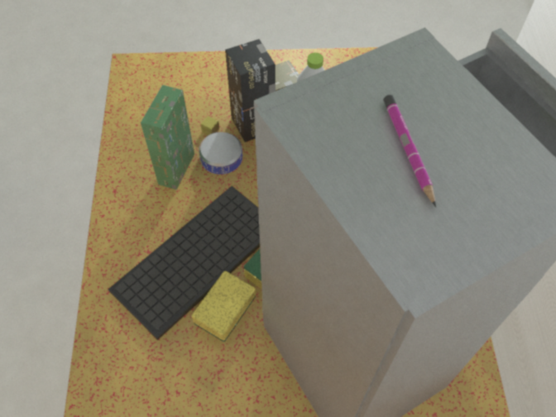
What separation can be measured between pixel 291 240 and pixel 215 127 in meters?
0.65

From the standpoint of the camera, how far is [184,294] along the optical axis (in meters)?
1.06

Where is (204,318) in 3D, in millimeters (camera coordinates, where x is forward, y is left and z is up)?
(1015, 122, -184)

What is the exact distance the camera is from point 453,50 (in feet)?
8.90

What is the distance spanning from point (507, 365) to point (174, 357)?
0.94m

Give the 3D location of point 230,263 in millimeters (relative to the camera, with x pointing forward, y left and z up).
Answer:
(1090, 85, -98)

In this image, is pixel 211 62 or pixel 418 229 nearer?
pixel 418 229

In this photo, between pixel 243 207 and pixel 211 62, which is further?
pixel 211 62

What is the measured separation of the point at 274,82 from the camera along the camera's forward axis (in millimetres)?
1143

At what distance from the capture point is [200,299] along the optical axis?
1061 millimetres

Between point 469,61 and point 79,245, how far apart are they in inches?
71.01

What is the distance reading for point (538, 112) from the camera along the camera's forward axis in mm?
634

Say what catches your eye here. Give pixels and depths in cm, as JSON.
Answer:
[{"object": "sponge", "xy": [224, 306], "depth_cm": 102.7}, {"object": "keyboard", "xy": [190, 262], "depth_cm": 108.9}, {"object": "box", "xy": [168, 136], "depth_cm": 107.1}]

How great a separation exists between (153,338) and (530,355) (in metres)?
0.89

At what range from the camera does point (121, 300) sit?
1.05 m

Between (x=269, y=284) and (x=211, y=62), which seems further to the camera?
(x=211, y=62)

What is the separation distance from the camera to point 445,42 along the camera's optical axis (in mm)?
2740

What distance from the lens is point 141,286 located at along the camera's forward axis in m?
1.06
